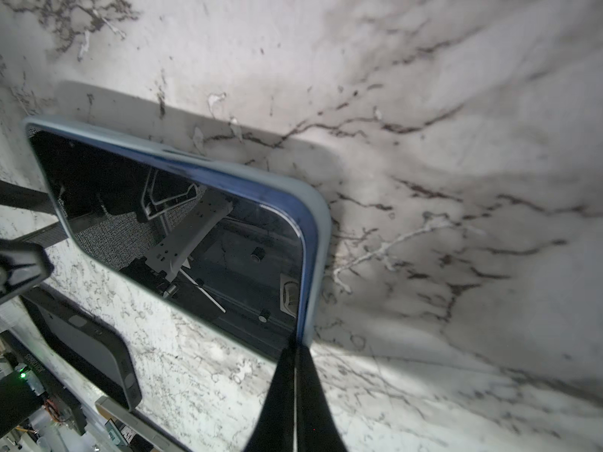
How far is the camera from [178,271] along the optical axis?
4.77 inches

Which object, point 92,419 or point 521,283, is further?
point 92,419

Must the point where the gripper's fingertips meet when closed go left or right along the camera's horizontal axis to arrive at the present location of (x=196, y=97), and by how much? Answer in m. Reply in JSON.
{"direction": "left", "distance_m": 0.034}

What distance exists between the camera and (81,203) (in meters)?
0.126

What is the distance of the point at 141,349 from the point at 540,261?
22.7 centimetres

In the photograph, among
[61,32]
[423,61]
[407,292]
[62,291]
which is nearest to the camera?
[423,61]

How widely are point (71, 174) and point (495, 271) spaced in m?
0.175

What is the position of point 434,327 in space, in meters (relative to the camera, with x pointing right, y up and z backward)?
(0.041, -0.029, -0.079)

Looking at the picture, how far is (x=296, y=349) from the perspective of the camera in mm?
90

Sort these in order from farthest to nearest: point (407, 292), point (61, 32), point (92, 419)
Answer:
point (92, 419) → point (61, 32) → point (407, 292)

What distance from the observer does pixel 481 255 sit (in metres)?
0.067

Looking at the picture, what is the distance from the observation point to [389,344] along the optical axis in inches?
3.50

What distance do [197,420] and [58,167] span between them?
0.175m

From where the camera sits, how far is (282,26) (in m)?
0.068

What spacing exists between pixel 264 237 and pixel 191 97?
0.179 ft

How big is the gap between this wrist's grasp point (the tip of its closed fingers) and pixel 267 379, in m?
0.043

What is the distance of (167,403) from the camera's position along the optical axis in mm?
198

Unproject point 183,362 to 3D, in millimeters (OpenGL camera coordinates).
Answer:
(-75, -81, -162)

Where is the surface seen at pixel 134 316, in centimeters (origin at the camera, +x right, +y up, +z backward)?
(-11.4, -5.7, -17.2)

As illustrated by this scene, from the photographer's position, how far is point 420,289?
7.7 centimetres

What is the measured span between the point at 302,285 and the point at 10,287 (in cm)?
12.8

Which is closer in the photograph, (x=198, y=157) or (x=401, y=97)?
(x=401, y=97)

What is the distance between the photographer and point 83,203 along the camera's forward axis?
4.99 inches

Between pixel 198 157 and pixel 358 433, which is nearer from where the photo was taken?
pixel 198 157

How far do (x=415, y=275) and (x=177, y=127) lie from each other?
9.9 cm

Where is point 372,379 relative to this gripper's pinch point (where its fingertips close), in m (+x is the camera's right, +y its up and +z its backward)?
(0.030, -0.007, -0.002)

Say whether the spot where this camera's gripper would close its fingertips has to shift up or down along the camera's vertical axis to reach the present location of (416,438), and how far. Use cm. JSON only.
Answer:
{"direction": "down", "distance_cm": 2.7}
